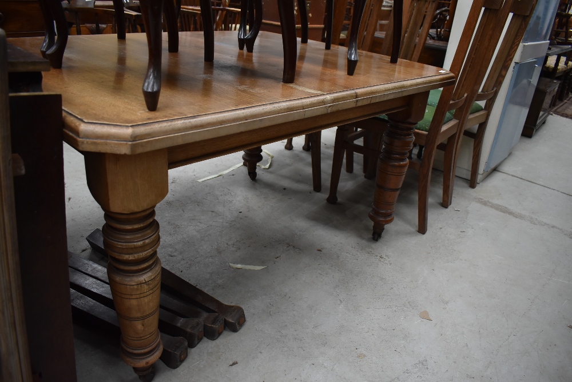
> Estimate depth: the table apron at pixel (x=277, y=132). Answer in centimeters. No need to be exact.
204
